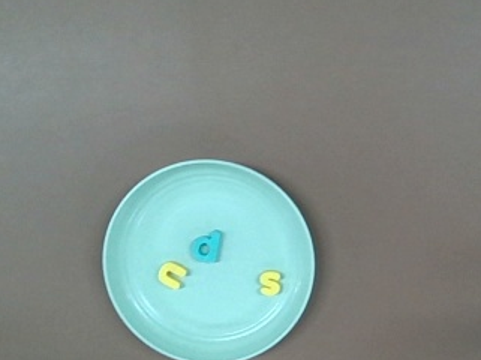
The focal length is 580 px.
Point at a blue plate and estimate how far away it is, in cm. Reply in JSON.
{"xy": [210, 297], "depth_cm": 57.3}
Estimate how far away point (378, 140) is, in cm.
54.9
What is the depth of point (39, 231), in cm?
56.5
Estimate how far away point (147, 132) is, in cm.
54.6
